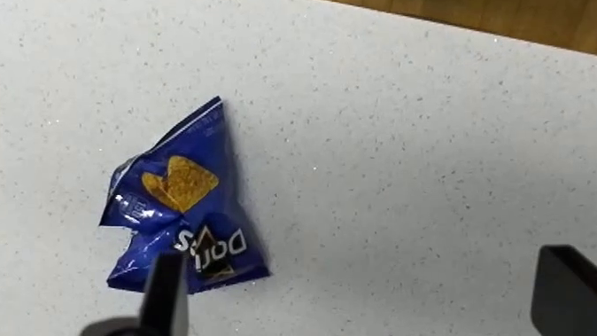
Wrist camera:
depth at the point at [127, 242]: 21.2 inches
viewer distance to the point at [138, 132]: 20.3 inches
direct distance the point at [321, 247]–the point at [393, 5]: 37.0 inches
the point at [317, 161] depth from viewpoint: 20.3 inches
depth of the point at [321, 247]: 21.1 inches
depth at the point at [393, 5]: 54.0 inches
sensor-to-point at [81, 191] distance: 20.9 inches
